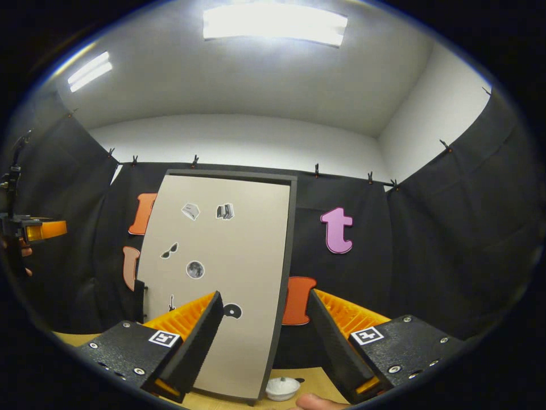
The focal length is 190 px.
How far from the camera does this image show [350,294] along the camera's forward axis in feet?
2.803

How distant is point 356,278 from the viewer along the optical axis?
35.23 inches

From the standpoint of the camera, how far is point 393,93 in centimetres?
123.5

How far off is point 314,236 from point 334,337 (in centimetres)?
96.3

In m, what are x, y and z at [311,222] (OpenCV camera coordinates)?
(0.225, 0.114, 1.046)

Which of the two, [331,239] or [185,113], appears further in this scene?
[185,113]

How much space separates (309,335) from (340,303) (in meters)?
0.973

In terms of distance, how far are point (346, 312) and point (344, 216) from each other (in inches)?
41.33

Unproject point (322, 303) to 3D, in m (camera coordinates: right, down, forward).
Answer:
(0.039, 0.084, 0.116)

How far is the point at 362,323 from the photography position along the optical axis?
80 mm

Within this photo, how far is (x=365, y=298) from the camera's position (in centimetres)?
82.7

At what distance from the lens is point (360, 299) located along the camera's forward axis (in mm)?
829

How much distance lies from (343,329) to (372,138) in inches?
99.74

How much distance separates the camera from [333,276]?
2.981 ft

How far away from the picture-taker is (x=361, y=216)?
1.072 meters

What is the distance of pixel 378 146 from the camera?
75.86 inches

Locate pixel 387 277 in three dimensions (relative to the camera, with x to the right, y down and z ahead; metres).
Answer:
(0.704, 0.488, 0.878)

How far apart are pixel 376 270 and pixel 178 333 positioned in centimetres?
112.9

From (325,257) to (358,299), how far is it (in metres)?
0.361
